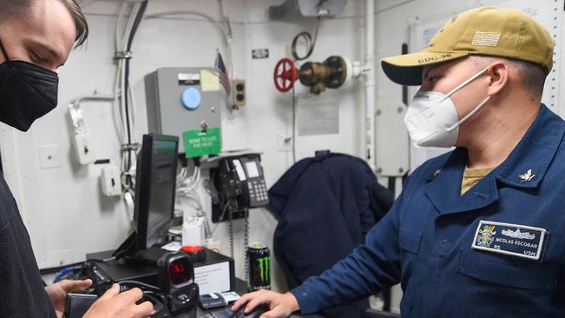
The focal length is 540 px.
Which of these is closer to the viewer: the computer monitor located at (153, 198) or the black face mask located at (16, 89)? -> The black face mask is the nearer one.
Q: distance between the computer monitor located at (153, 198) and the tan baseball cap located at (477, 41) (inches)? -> Just about 27.8 in.
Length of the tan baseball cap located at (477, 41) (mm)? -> I'd put the tan baseball cap located at (477, 41) at 257 mm.
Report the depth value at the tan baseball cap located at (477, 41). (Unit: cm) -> 84.1 cm or so.
